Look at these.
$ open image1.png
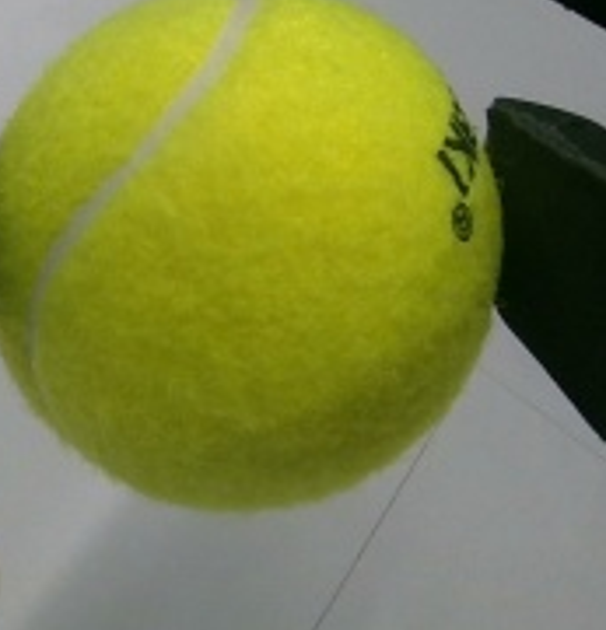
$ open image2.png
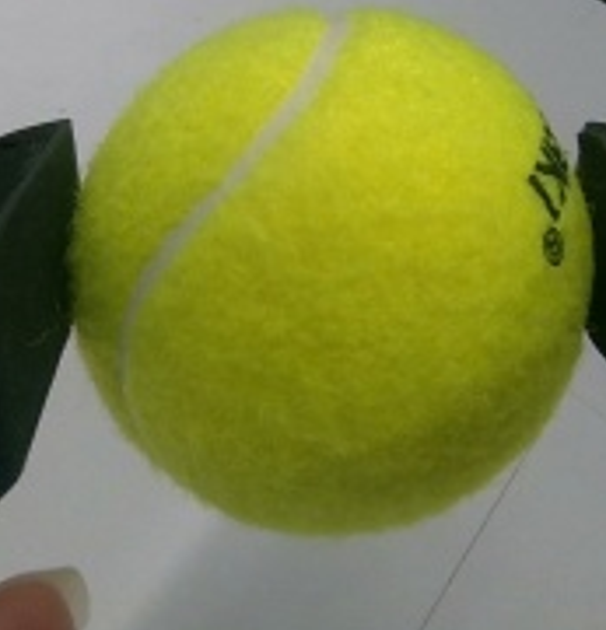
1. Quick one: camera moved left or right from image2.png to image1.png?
right
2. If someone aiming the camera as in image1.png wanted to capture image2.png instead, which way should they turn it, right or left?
left
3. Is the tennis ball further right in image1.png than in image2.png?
no
